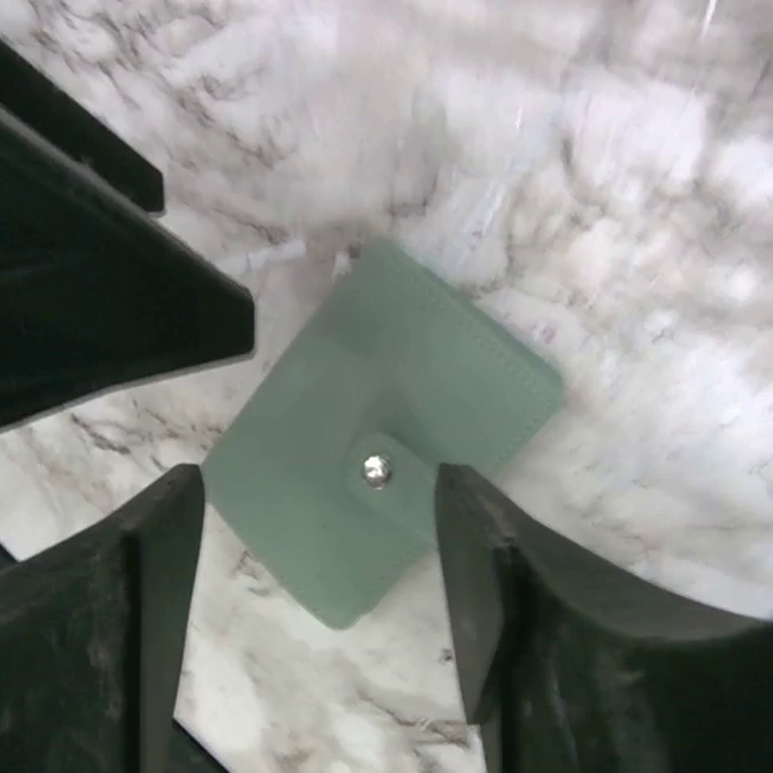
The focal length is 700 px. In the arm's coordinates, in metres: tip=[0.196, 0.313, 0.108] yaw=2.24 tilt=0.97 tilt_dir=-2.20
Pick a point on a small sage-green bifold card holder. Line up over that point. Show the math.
Small sage-green bifold card holder: pixel (401, 390)
Spot straight below the gripper: (412, 459)
Error right in the image ≈ -0.003 m
Error up in the image ≈ 0.022 m
Image right, in the arm's axes = (cos(yaw), sin(yaw)) = (cos(2.24), sin(2.24)) = (-0.620, 0.784)
Image up, in the arm's axes = (-sin(yaw), cos(yaw)) = (-0.784, -0.620)
Move = error right × image right + error up × image up = -0.003 × (-0.620, 0.784) + 0.022 × (-0.784, -0.620) = (-0.015, -0.016) m
Goal = tip + move = (0.196, 0.313) + (-0.015, -0.016) = (0.181, 0.297) m
Distance to move = √((-0.015)² + (-0.016)²) = 0.022 m
Lined up already (within 0.02 m)? 0.022 ≥ 0.02, so no
